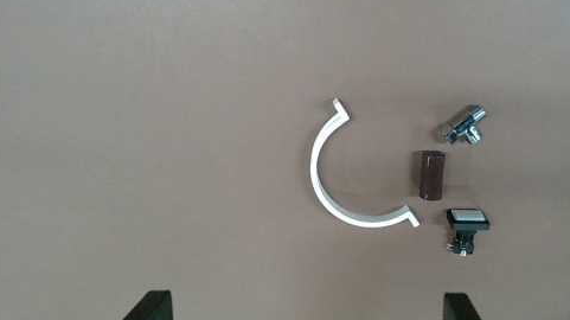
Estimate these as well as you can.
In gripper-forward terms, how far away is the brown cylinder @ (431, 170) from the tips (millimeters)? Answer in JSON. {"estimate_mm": 425}
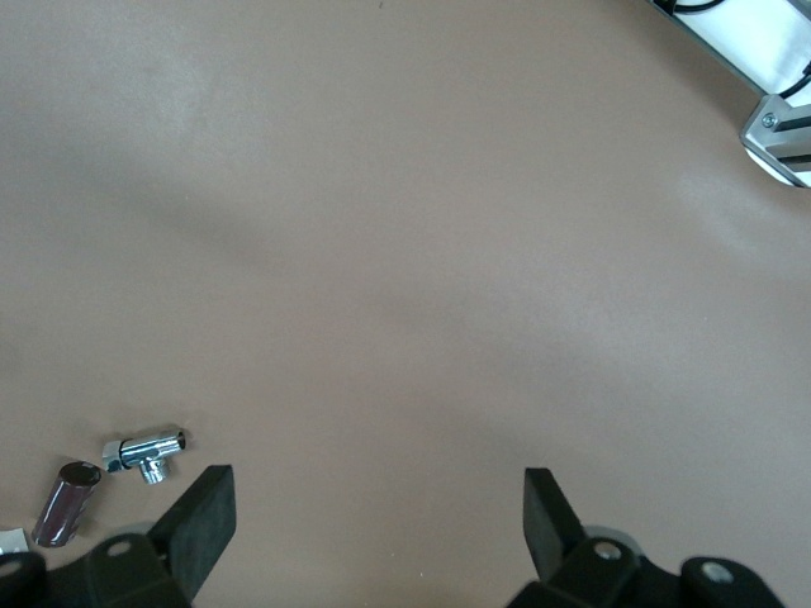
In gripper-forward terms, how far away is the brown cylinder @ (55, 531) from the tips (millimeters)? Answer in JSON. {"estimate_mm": 207}
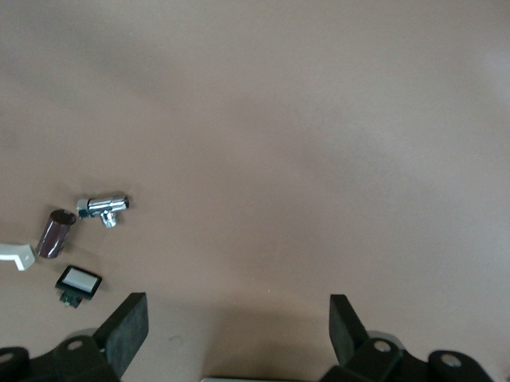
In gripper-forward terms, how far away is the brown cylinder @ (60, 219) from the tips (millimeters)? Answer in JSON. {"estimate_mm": 218}
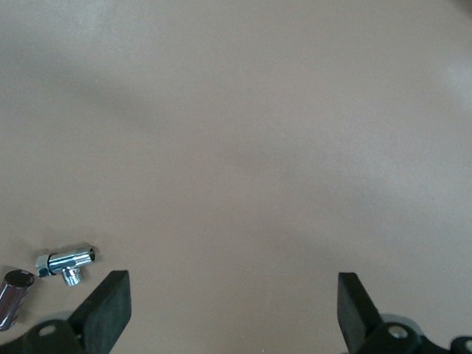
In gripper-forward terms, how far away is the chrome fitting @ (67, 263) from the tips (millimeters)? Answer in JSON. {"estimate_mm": 216}
